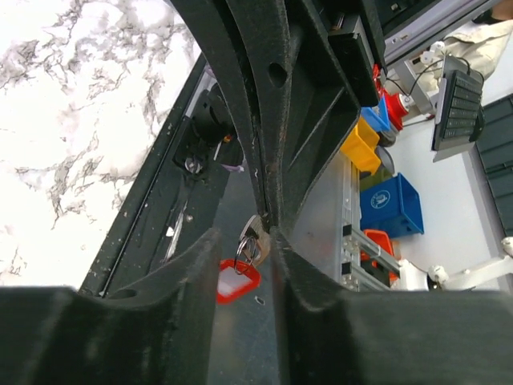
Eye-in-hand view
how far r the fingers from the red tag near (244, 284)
0.024 meters from the fingertips.
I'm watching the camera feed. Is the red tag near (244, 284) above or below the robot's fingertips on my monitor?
The red tag near (244, 284) appears below the robot's fingertips in the image.
